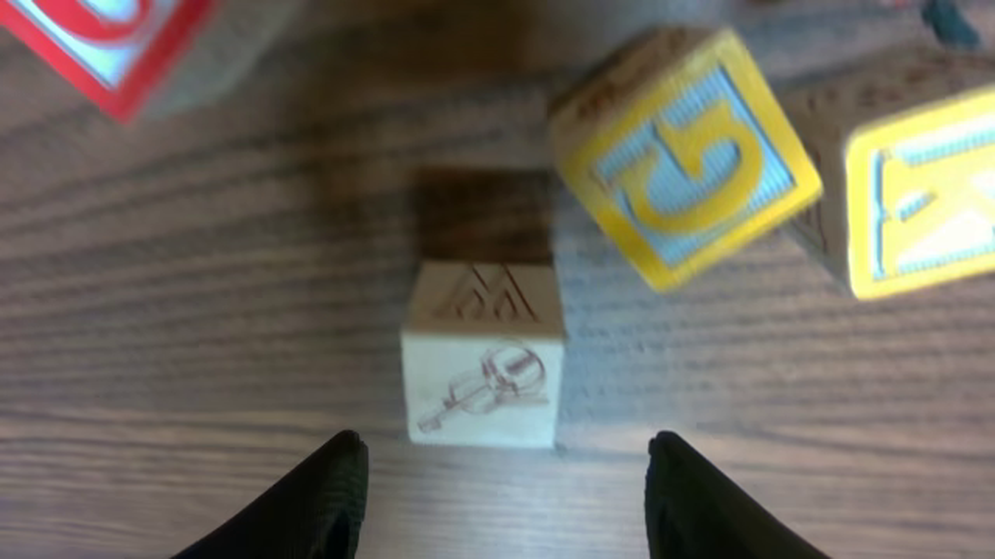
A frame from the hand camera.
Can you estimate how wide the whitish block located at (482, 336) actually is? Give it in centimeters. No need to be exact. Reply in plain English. The span of the whitish block located at (482, 336) from edge to edge is 3 cm.
